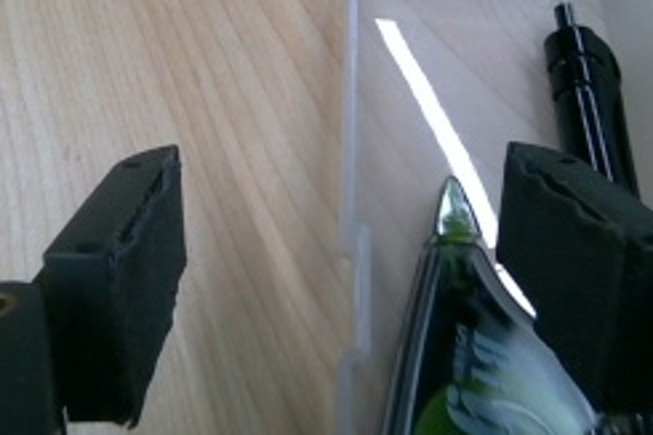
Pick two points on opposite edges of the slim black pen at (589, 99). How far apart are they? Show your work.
Real span: about 1.4 cm
Endpoints: (556, 105), (619, 95)
Apparent span = sqrt((619 - 556)^2 + (105 - 95)^2) = 64 px
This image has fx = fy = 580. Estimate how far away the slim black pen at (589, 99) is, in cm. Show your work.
Depth = focal length * real span / apparent span = 580 * 1.4 / 64 = 12.7 cm
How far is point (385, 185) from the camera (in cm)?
12.9
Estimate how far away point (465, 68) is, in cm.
14.2
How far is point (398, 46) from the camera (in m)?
0.14
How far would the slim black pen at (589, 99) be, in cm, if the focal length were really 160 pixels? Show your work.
Depth = focal length * real span / apparent span = 160 * 1.4 / 64 = 3.5 cm
